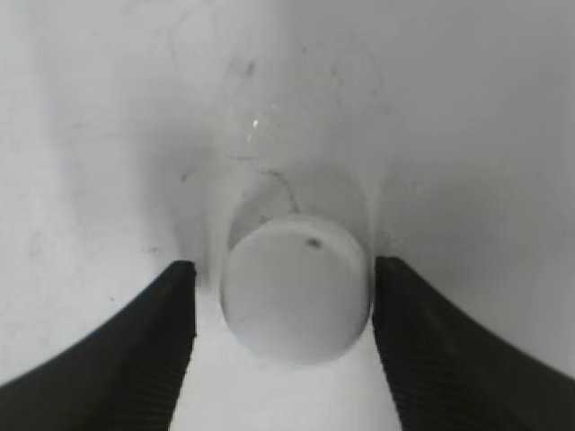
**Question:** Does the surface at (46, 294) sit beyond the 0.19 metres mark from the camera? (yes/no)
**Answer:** no

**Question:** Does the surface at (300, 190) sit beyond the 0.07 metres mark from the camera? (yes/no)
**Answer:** yes

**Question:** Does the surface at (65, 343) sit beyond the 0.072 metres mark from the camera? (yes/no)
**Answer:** yes

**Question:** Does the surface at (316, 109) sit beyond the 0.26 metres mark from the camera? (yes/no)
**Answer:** no

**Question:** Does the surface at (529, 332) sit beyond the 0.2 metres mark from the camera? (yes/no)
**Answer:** no

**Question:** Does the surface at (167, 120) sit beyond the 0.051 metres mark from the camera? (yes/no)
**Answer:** yes

